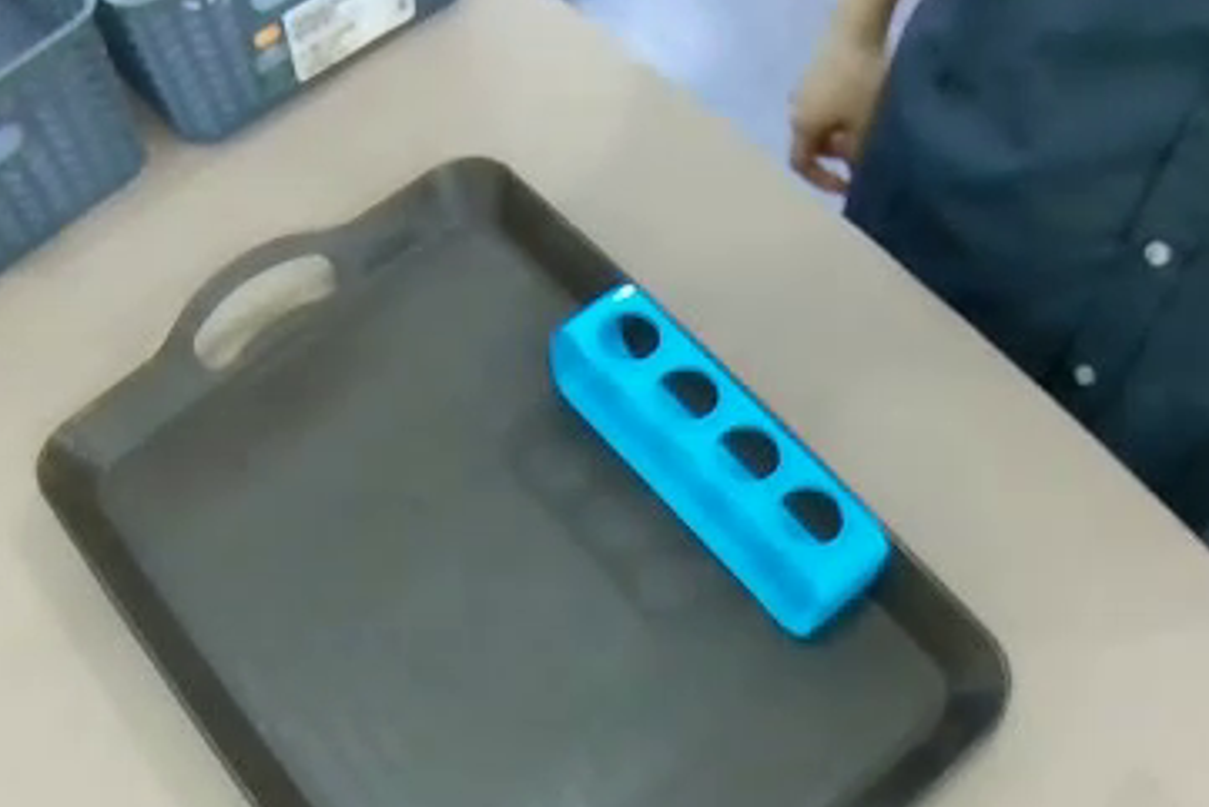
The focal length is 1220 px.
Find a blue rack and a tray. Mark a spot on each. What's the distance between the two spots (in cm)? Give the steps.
Blue rack: at (758, 497), depth ≈ 48.8 cm
Tray: at (540, 755), depth ≈ 51.3 cm
Offset in the image plane ≈ 14.0 cm
Depth offset = 51.3 - 48.8 = 2.5 cm
Distance = sqrt(offset in the image plane^2 + depth offset^2) = sqrt(14.0^2 + 2.5^2) = 14.2 cm
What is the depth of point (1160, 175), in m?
0.490
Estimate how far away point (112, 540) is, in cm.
56.5
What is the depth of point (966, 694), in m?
0.499
